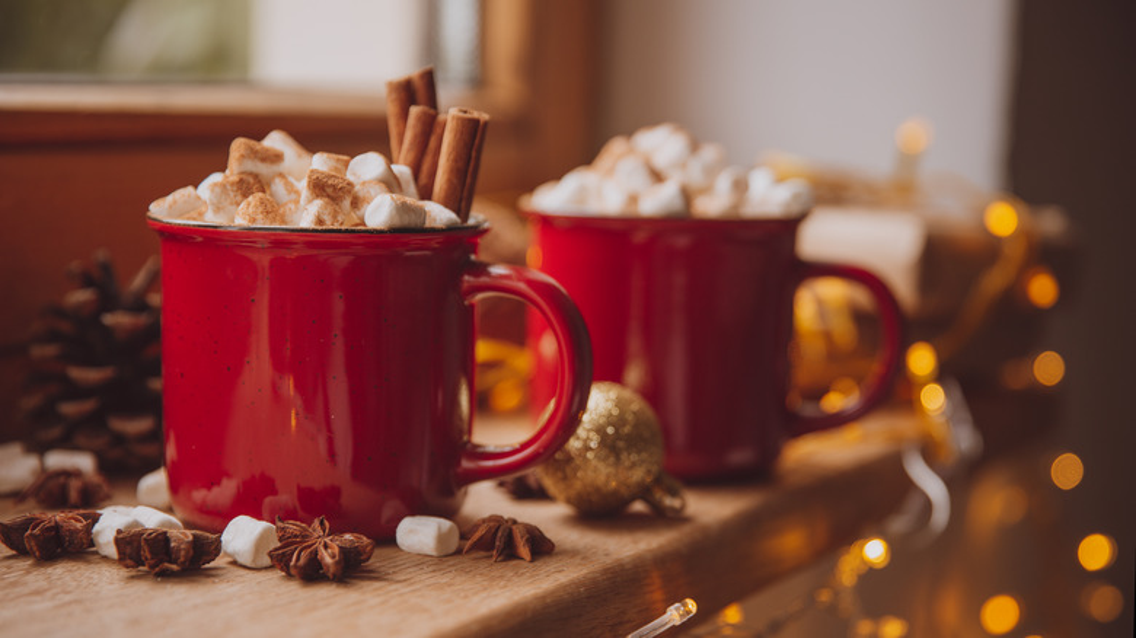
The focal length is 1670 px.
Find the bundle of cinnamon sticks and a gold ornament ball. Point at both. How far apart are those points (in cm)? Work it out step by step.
Bundle of cinnamon sticks: pixel (434, 142), depth: about 46.9 cm
Gold ornament ball: pixel (608, 453), depth: about 47.2 cm
Gap across the image: about 10.0 cm
Depth gap = 47.2 - 46.9 = 0.3 cm
Distance = sqrt(gap across the image^2 + depth gap^2) = sqrt(10.0^2 + 0.3^2) = 10.0 cm
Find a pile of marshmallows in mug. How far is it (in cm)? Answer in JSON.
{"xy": [305, 191], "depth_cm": 43.2}
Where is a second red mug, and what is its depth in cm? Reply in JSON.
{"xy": [698, 329], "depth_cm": 51.7}
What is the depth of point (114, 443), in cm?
51.3
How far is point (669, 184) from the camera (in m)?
0.511
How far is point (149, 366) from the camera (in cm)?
52.3
